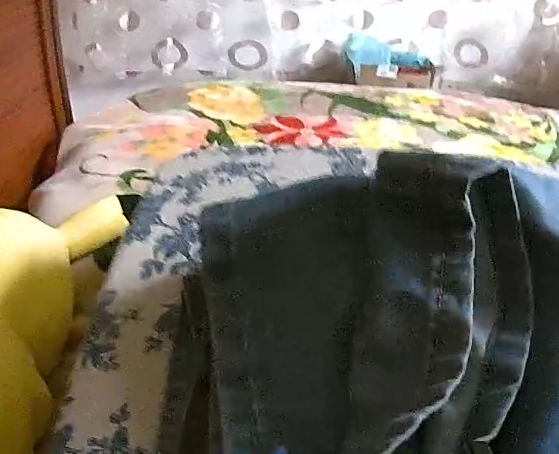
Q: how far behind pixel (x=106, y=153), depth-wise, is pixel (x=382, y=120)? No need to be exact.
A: 0.25 m
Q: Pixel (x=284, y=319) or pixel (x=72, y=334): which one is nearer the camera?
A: pixel (x=284, y=319)
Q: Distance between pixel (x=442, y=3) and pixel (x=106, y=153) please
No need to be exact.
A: 1.52 m
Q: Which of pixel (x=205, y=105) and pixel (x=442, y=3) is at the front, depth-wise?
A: pixel (x=205, y=105)
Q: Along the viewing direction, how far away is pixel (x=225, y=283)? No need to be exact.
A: 0.21 m
